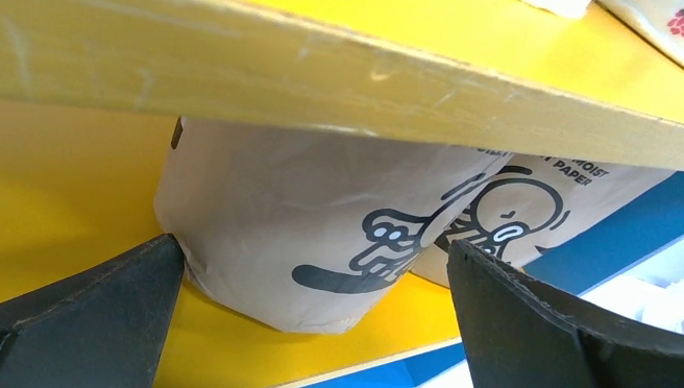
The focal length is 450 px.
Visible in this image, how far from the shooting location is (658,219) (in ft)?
0.713

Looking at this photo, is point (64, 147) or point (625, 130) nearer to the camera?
point (625, 130)

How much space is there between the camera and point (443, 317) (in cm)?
21.6

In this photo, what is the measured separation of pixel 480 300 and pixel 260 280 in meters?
0.064

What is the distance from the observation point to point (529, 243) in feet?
0.650

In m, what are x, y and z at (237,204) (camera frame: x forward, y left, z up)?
(0.120, 0.028, -0.003)

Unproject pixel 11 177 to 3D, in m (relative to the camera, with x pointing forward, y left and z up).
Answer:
(0.151, 0.114, 0.006)

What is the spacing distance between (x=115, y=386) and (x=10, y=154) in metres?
0.102

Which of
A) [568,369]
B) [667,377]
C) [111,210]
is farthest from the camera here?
[111,210]

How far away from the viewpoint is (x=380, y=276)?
0.142 m

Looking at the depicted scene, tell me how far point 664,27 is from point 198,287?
0.558 feet

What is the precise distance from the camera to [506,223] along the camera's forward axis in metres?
0.188

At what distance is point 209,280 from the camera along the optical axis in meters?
0.144

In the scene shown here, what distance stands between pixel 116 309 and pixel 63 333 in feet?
0.067

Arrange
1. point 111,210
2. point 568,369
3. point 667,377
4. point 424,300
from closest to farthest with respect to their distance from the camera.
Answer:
point 667,377, point 568,369, point 111,210, point 424,300

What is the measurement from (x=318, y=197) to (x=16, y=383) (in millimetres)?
69

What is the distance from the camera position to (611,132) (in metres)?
0.079

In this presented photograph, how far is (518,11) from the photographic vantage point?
8.0 centimetres

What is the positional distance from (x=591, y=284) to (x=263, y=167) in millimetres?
207

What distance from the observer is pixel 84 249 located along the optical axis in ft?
0.488

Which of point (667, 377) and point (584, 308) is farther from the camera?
point (584, 308)

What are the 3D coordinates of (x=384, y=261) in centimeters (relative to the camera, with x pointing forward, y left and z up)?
(13.4, -1.2, -2.0)

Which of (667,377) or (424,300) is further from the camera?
(424,300)
